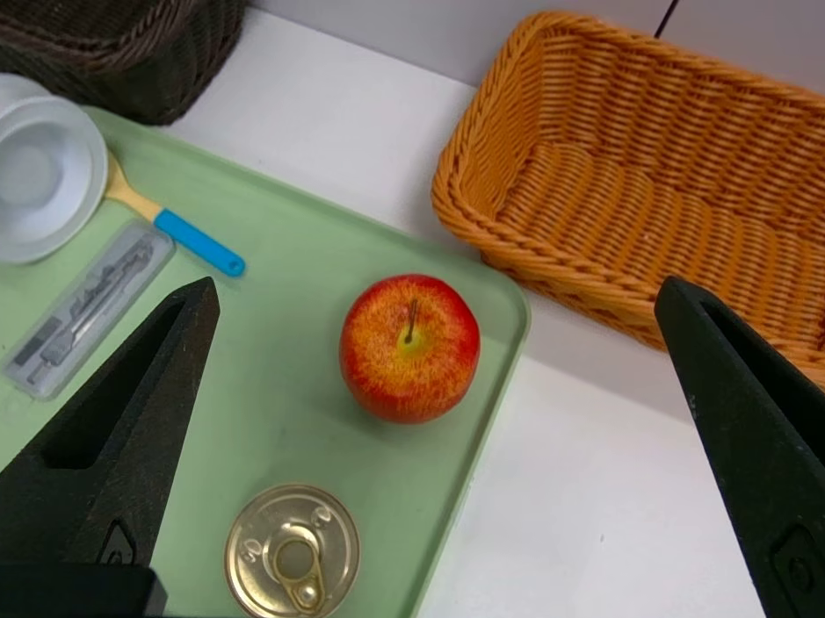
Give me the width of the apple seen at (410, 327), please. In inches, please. 2.9 in wide.
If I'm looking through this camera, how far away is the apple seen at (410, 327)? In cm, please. I'd estimate 29.4 cm.
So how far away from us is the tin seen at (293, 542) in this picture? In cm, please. The tin seen at (293, 542) sits about 27.9 cm away.
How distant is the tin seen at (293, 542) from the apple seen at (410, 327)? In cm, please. Straight line: 12.1 cm.
